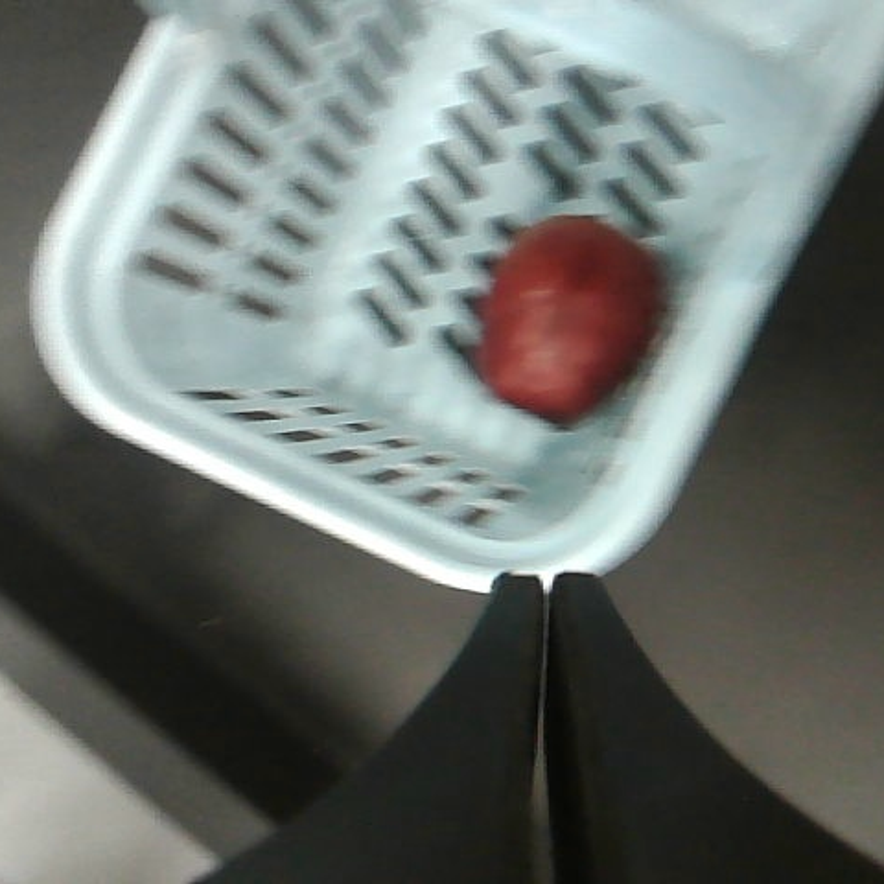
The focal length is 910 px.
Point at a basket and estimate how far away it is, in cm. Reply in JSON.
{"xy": [304, 179], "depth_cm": 34.9}
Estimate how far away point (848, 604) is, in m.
0.40
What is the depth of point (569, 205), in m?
0.40
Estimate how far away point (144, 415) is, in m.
0.27
